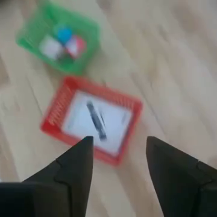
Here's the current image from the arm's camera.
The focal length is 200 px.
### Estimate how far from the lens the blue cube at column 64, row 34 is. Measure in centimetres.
40.5 cm

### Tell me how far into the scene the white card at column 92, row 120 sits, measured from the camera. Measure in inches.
14.6 in

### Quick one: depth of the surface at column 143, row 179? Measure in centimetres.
34.4 cm

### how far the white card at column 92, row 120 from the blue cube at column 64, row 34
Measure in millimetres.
191 mm

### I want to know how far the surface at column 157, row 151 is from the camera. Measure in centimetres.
8.9 cm

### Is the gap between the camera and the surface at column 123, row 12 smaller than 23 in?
yes

